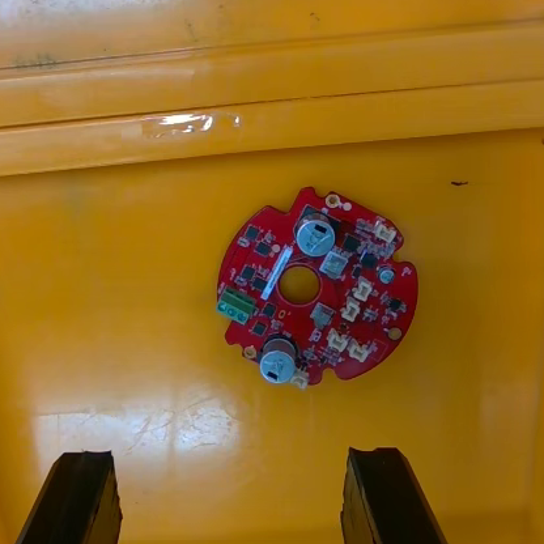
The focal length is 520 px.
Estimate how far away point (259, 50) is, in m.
0.216
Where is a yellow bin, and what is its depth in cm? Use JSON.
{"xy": [100, 86], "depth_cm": 15.9}
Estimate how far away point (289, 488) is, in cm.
28.5
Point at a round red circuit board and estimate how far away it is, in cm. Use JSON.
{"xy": [361, 305], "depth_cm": 23.6}
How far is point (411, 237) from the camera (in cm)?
24.2
